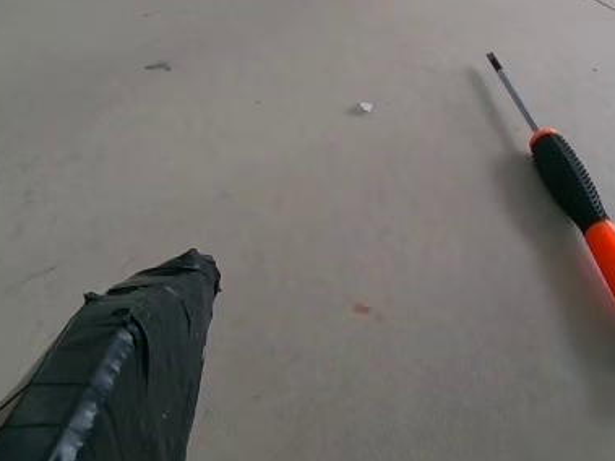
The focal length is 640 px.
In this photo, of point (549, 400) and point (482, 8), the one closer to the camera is point (549, 400).
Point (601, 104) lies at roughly 23.2 centimetres from the camera.
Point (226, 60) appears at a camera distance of 23.2 centimetres.
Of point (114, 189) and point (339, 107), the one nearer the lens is point (114, 189).
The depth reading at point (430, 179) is 19.6 centimetres.
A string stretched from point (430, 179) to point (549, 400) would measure 7.8 centimetres.
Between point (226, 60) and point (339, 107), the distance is 4.6 centimetres.
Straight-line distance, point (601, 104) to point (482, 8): 7.4 centimetres.
